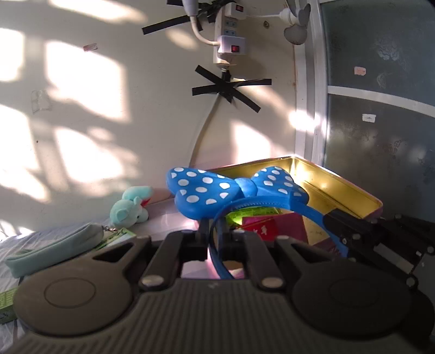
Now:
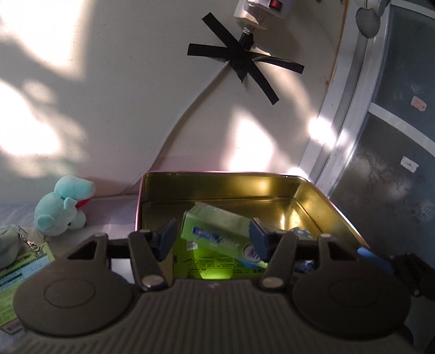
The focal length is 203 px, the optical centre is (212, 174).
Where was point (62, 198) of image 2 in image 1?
[131, 199]
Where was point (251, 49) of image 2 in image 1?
[230, 81]
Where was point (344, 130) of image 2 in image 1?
[316, 113]
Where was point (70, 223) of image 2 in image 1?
[138, 216]
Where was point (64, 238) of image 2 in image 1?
[134, 228]
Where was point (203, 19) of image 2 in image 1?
[196, 70]
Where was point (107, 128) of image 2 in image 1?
[153, 152]
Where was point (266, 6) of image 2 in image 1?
[230, 52]
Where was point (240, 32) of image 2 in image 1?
[220, 71]
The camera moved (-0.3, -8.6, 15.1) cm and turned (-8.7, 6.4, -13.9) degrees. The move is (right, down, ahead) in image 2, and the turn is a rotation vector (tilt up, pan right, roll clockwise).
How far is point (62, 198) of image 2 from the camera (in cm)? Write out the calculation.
In image 1: (131, 199)
Lens distortion: too large to triangulate
Depth by eye ≈ 22.6 cm
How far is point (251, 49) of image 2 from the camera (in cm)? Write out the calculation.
In image 1: (230, 81)
Lens distortion: too large to triangulate
Depth by eye ≈ 28.2 cm
